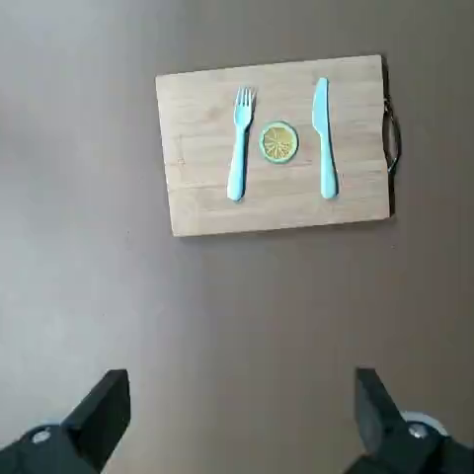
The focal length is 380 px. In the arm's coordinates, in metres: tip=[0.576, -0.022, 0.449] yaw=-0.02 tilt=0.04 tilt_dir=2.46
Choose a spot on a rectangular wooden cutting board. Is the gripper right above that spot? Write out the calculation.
Rectangular wooden cutting board: at (282, 197)
Going straight down, the gripper lands at: (269, 246)
Error right in the image ≈ 0.020 m
Error up in the image ≈ 0.075 m
Image right, in the arm's axes = (cos(yaw), sin(yaw)) = (cos(-0.02), sin(-0.02)) = (1.000, -0.020)
Image up, in the arm's axes = (-sin(yaw), cos(yaw)) = (0.020, 1.000)
Move = error right · image right + error up · image up = 0.020 · (1.000, -0.020) + 0.075 · (0.020, 1.000) = (0.022, 0.075) m
New position = tip + move = (0.576, -0.022) + (0.022, 0.075) = (0.598, 0.053) m
Length of the move = √(0.022² + 0.075²) = 0.078 m
Lined up (within 0.02 m)? 0.078 ≥ 0.02, so no
